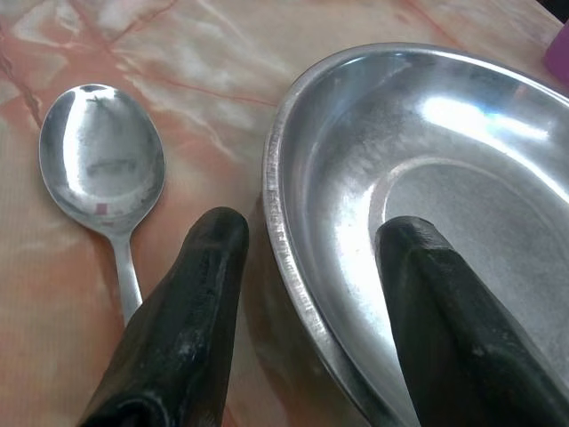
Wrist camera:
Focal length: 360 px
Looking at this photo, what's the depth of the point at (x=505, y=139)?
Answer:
Approximately 17.9 centimetres.
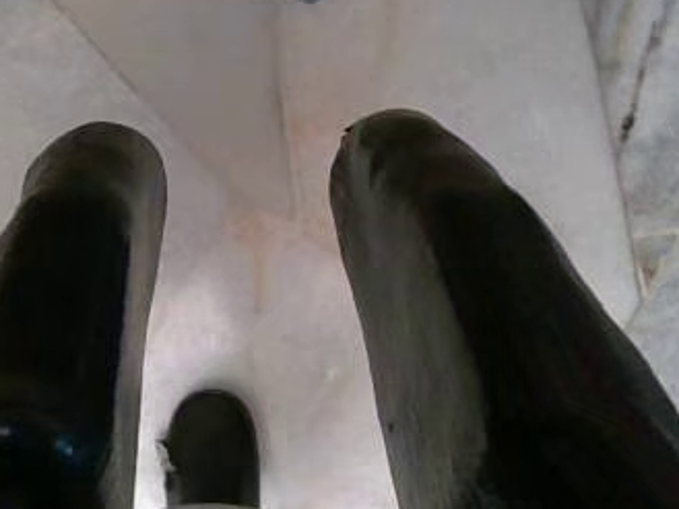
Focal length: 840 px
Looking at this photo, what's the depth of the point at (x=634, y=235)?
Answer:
Approximately 70.9 centimetres.
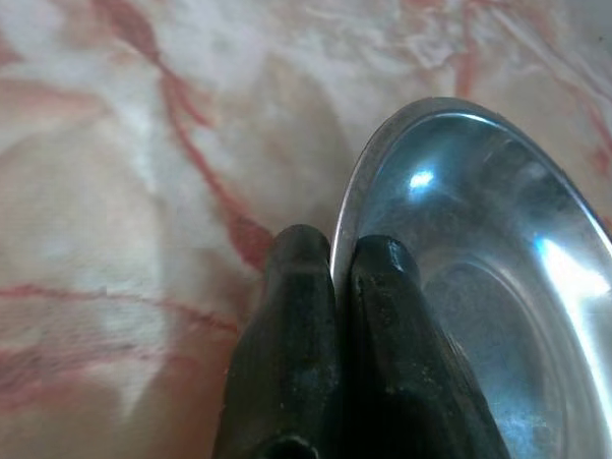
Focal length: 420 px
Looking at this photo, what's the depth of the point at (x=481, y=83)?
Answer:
Approximately 26.9 centimetres.
